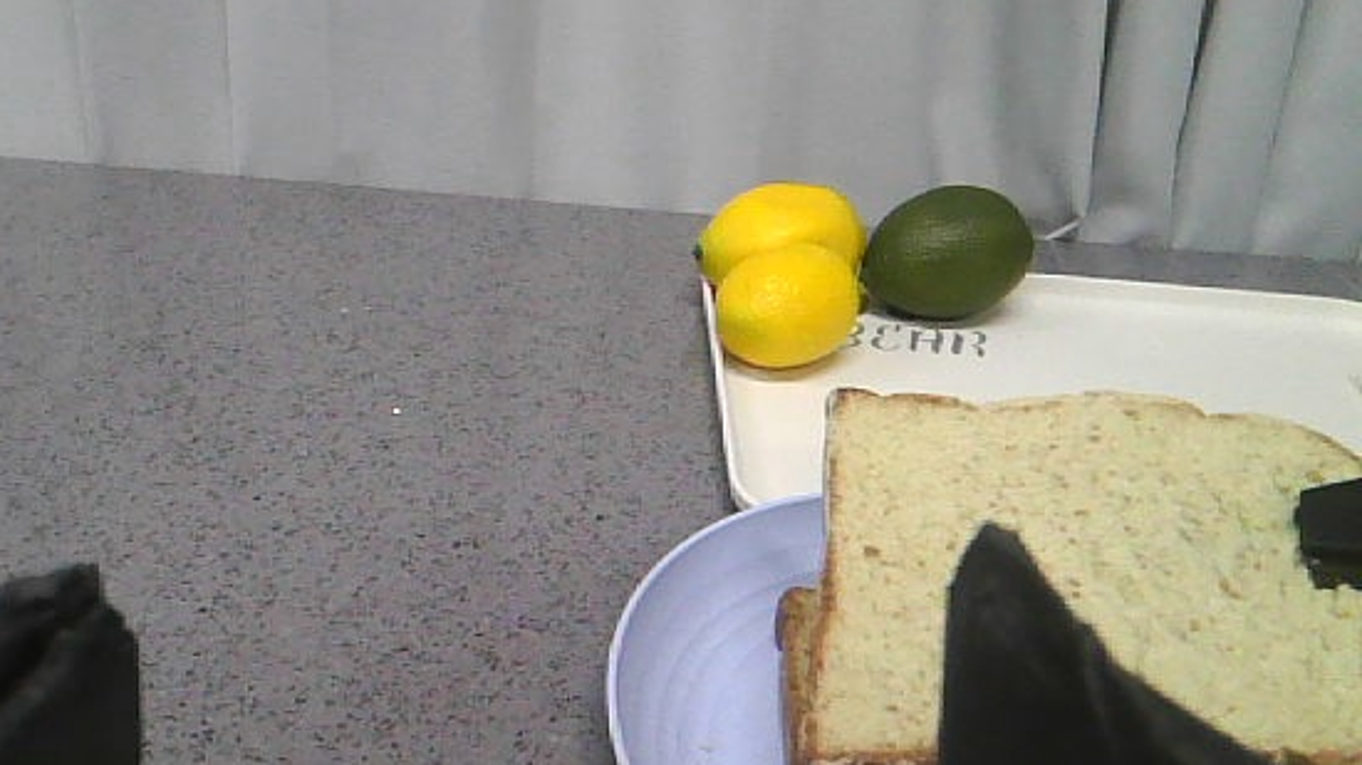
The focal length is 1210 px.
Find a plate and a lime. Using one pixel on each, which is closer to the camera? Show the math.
Plate: pixel (694, 657), depth ≈ 37.4 cm
Lime: pixel (947, 256), depth ≈ 59.9 cm
Depths: 37.4 < 59.9
Closer to the camera: plate
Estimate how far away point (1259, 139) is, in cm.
72.3
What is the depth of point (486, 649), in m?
0.387
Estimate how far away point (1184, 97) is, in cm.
71.6
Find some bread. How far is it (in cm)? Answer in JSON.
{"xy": [1150, 503], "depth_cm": 32.4}
